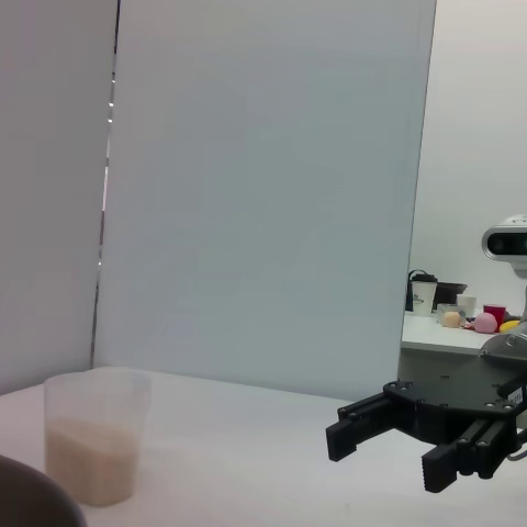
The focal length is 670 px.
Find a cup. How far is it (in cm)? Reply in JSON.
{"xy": [97, 433], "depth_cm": 45.8}
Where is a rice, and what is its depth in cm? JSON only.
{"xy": [92, 461], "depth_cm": 45.7}
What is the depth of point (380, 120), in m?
0.78
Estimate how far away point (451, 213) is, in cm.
217.2
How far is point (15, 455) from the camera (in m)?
0.53
